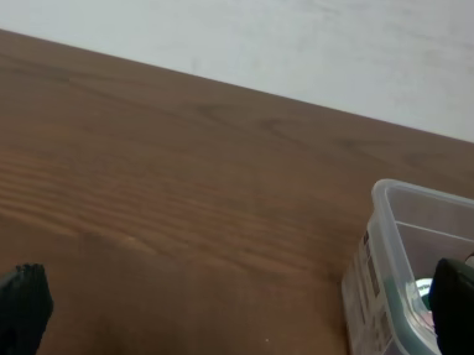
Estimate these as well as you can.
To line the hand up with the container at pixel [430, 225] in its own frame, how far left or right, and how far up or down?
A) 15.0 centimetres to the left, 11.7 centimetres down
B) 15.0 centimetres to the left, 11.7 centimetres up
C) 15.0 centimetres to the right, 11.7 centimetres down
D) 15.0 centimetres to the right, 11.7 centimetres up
C
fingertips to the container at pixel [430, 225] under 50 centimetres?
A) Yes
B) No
A
